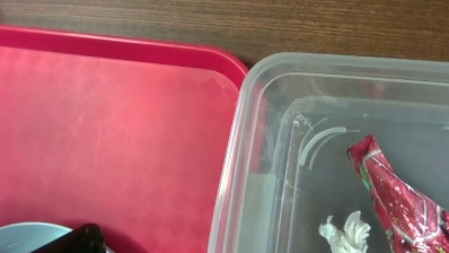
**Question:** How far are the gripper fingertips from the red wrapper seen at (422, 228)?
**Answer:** 14.9 cm

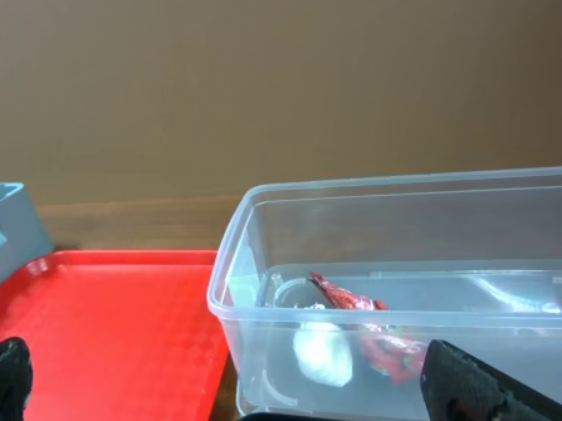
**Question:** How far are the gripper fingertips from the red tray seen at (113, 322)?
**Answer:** 33.7 cm

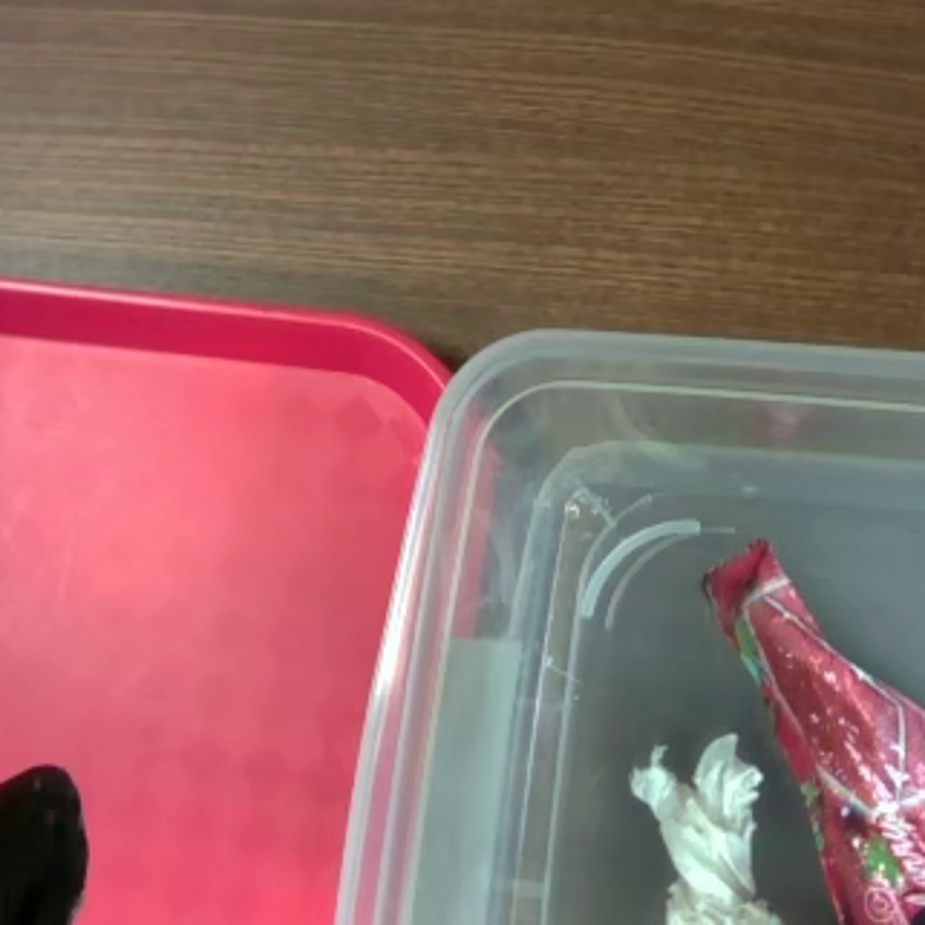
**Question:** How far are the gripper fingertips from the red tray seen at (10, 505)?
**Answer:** 23.8 cm

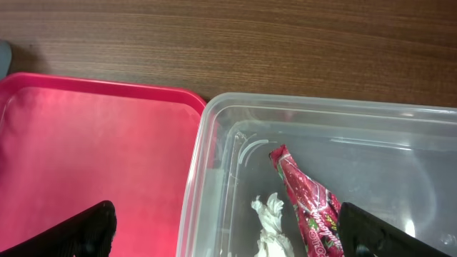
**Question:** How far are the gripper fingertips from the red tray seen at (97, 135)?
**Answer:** 23.8 cm

